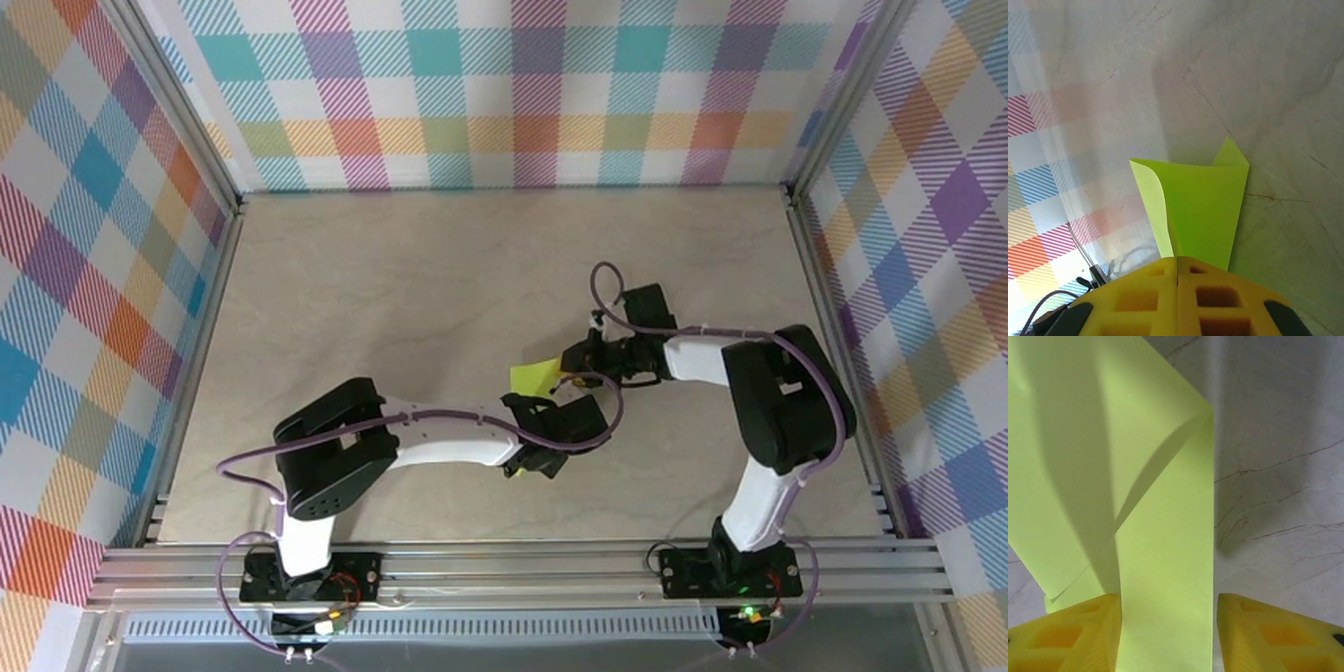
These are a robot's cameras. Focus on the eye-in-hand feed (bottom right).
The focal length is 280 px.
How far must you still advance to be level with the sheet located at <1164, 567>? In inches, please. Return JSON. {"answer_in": 0.4}
